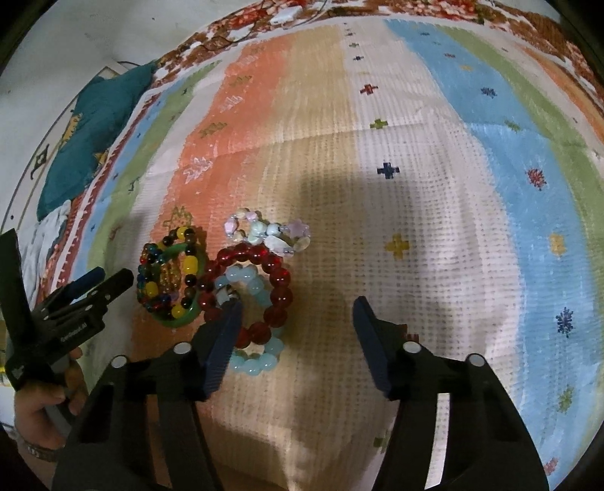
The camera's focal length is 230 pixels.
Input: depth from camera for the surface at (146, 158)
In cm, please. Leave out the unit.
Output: 30.0
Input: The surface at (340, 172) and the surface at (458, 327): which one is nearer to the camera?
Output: surface at (458, 327)
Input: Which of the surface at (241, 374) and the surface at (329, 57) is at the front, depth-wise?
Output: surface at (241, 374)
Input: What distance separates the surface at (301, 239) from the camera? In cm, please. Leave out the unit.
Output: 15.2
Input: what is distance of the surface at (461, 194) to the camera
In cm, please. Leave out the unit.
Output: 12.9
